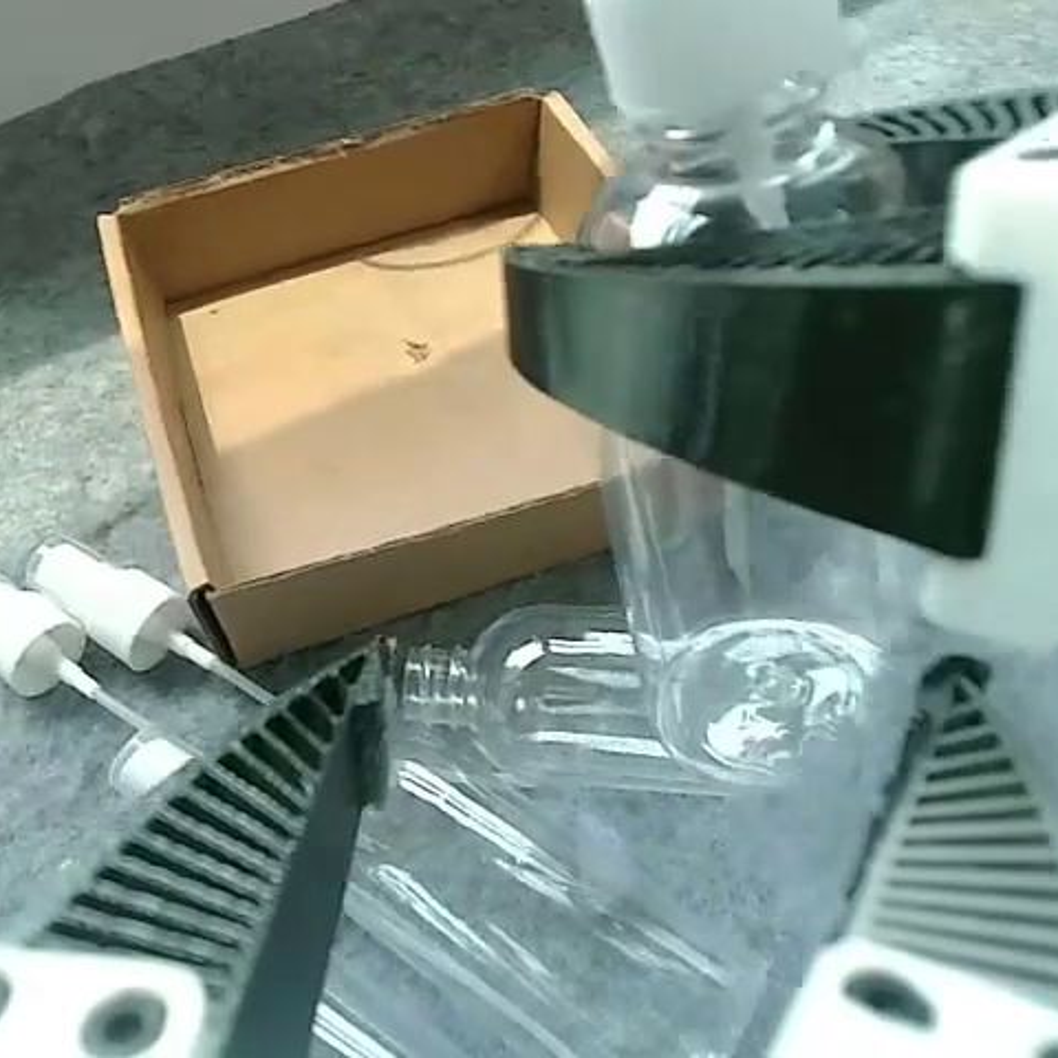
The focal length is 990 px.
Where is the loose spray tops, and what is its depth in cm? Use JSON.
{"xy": [7, 629], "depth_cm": 25.5}
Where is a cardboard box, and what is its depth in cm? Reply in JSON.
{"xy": [338, 181], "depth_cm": 33.2}
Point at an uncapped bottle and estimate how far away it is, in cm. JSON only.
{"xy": [558, 695], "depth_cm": 25.3}
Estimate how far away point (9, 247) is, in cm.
37.2
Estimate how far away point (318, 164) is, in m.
0.326
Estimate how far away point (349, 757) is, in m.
0.122
